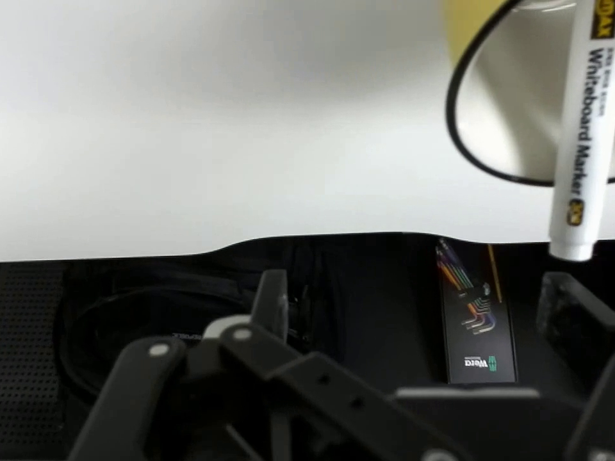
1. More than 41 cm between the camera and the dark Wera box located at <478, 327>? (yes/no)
Yes
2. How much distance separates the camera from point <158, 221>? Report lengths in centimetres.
About 37.8 cm from the camera.
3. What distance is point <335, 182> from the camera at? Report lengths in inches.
Estimated at 12.6 in.
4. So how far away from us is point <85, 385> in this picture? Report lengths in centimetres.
Its depth is about 46.4 cm.
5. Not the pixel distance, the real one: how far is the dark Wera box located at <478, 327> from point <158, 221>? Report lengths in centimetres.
roughly 46.6 cm
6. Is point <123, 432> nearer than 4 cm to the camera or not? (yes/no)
No
